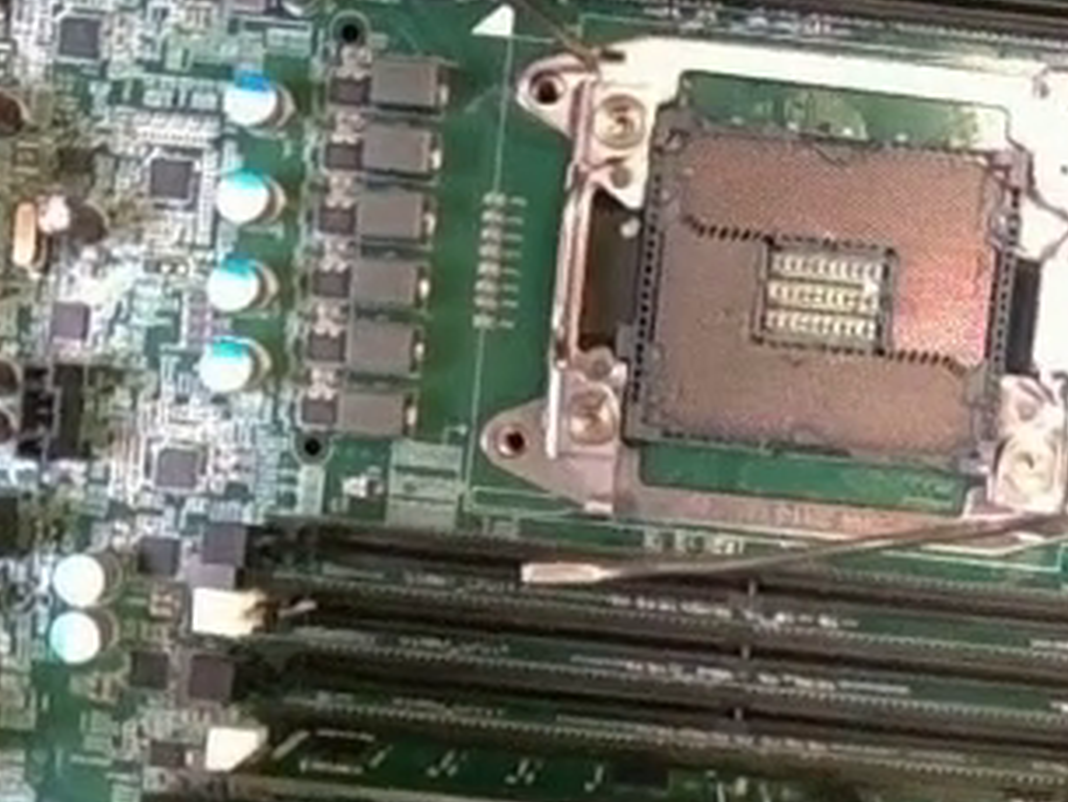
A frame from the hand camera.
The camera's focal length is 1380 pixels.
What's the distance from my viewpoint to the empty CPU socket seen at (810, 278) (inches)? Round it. Approximately 9 inches.
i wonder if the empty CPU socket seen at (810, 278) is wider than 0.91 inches Yes.
